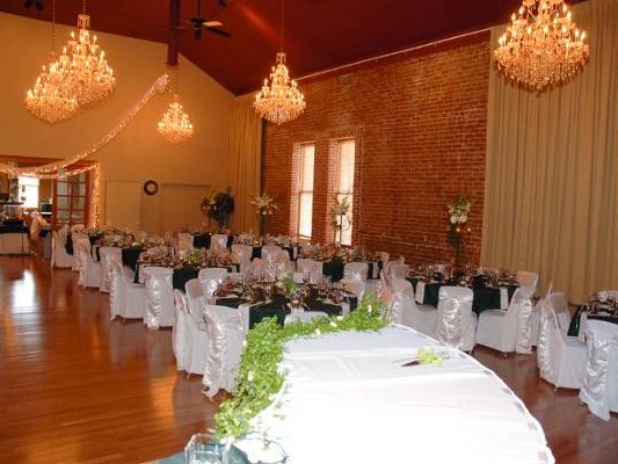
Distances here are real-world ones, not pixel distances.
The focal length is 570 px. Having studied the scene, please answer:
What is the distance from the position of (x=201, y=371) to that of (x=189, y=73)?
12.2 meters

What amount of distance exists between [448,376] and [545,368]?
3567mm

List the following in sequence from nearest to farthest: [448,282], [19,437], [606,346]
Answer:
[19,437] < [606,346] < [448,282]

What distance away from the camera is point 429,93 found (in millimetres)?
10221

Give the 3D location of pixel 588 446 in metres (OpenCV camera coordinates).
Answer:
(2.08, 1.59, 4.22)

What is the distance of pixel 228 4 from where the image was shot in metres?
11.8

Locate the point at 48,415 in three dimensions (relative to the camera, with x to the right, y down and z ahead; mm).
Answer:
(-2001, 1409, 4342)

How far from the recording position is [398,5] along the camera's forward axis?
9509 millimetres

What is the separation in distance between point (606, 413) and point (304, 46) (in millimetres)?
9645

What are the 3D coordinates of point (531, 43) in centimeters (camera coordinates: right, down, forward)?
(202, -171, 514)

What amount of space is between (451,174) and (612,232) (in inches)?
114

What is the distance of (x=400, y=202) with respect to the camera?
35.1ft

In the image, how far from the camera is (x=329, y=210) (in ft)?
41.1

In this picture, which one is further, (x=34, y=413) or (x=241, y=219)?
(x=241, y=219)

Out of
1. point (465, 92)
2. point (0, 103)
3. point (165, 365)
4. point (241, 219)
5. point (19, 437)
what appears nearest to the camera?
point (19, 437)

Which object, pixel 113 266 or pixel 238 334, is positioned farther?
pixel 113 266

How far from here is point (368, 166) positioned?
11540 millimetres

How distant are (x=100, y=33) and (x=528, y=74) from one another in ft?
39.6

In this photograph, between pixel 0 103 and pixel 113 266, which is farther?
pixel 0 103

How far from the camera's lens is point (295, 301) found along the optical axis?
5152 mm

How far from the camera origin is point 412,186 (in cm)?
1047

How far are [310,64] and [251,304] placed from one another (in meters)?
9.03

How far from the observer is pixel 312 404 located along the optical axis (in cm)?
225
